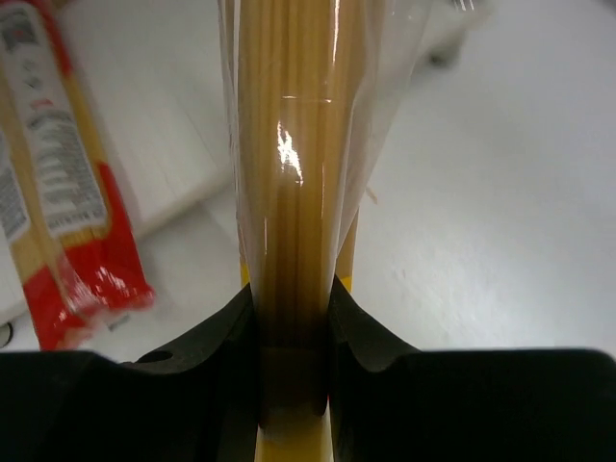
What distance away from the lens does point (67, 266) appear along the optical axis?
0.22 m

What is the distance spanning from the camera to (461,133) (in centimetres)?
32.3

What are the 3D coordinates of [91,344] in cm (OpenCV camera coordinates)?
(-18.6, 9.4, 32.2)

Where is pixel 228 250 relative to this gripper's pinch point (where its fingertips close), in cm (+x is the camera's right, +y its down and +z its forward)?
(-6.4, -0.5, 17.5)

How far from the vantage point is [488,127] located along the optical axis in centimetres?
32.2

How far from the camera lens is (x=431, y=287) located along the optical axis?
302mm

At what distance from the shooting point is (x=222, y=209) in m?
0.33

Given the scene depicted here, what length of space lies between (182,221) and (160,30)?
15.3 centimetres

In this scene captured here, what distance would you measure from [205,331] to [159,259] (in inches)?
10.30

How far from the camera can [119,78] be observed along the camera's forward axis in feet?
0.94

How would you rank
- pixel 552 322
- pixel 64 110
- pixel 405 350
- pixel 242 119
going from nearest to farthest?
pixel 405 350 < pixel 242 119 < pixel 64 110 < pixel 552 322

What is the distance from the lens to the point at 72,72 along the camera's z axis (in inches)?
11.12

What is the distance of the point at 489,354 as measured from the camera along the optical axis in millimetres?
34

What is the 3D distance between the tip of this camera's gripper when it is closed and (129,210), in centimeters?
16.6

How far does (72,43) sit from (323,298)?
32.0cm

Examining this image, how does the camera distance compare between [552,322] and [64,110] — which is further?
[552,322]

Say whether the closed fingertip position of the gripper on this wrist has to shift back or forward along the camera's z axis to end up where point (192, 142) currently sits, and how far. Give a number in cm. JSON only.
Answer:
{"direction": "forward", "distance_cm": 12.0}

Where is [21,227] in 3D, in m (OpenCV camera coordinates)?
(-0.185, -0.004, 0.241)

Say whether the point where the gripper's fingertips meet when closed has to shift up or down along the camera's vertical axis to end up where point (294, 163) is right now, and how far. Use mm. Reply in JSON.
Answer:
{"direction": "up", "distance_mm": 36}

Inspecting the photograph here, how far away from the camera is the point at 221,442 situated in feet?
0.23

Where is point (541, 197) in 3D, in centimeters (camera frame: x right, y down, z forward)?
(18.8, -2.9, 30.6)

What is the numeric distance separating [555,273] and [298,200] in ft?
0.92

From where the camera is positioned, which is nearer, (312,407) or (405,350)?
(405,350)

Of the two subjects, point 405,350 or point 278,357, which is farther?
point 278,357

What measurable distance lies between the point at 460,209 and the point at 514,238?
47mm

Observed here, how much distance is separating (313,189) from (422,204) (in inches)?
9.44

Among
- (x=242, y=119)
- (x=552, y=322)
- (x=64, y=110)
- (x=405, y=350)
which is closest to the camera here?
(x=405, y=350)
